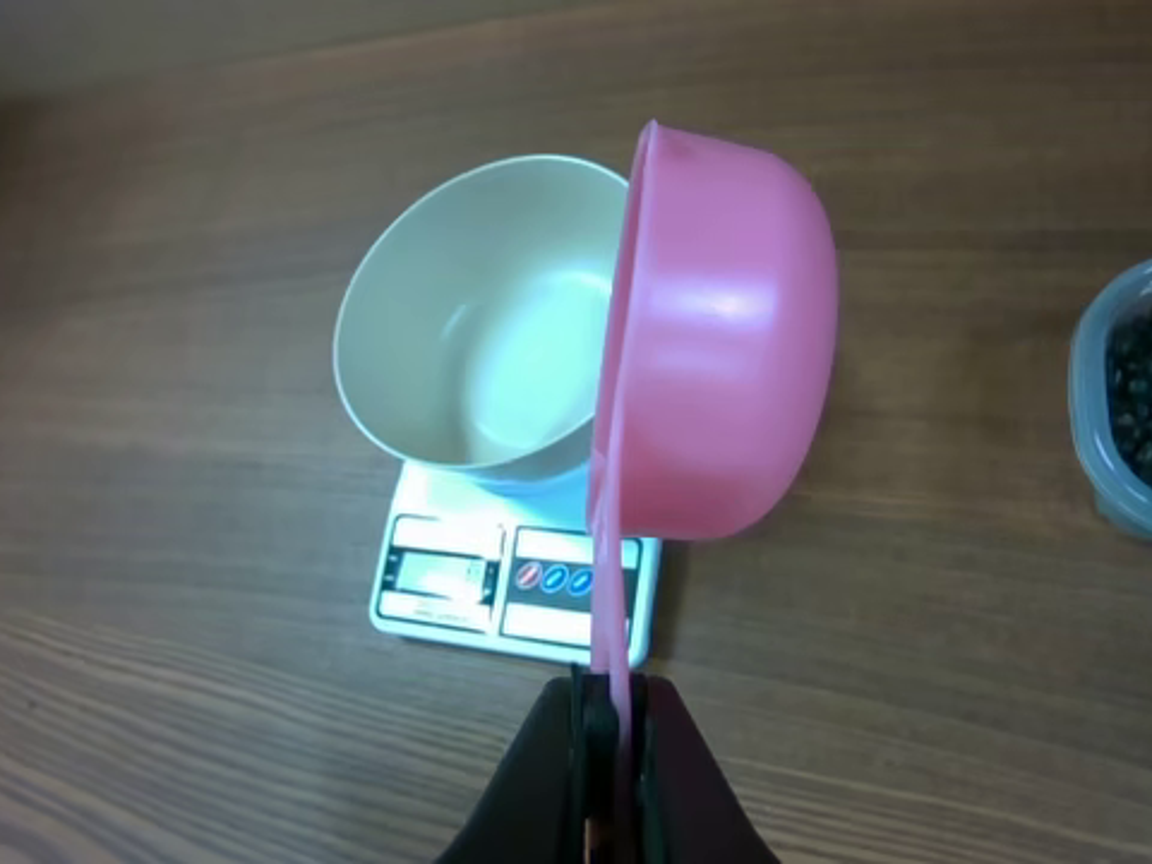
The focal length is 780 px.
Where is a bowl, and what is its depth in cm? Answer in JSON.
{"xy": [466, 346], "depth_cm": 43.0}
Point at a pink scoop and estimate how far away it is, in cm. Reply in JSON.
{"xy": [723, 308], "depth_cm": 10.5}
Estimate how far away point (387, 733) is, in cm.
39.9
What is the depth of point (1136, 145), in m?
0.404
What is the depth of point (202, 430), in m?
0.527
